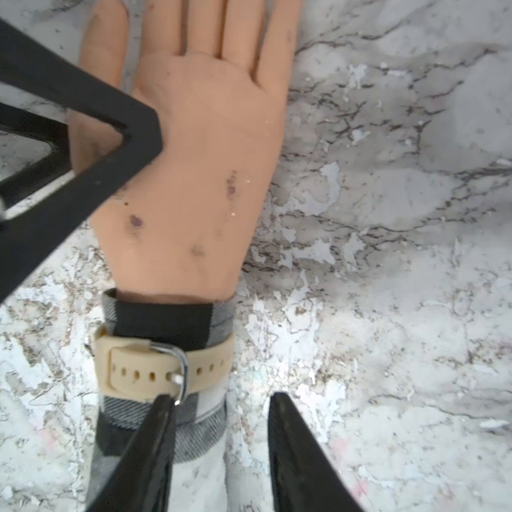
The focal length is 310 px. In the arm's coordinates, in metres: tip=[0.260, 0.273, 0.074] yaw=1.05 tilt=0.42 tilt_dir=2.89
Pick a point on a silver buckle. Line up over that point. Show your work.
Silver buckle: pixel (181, 379)
Spot straight below the gripper: (222, 374)
Error right in the picture ≈ -0.013 m
Error up in the picture ≈ 0.003 m
Picture right, in the arm's axes = (cos(yaw), sin(yaw)) = (cos(1.05), sin(1.05)) = (0.498, 0.867)
Picture up, in the arm's axes = (-sin(yaw), cos(yaw)) = (-0.867, 0.498)
Move = error right × picture right + error up × picture up = -0.013 × (0.498, 0.867) + 0.003 × (-0.867, 0.498) = (-0.009, -0.010) m
New position = tip + move = (0.260, 0.273) + (-0.009, -0.010) = (0.251, 0.263) m
Distance to move = √((-0.009)² + (-0.010)²) = 0.013 m
Already lined up (within 0.02 m)? 0.013 < 0.02, so yes
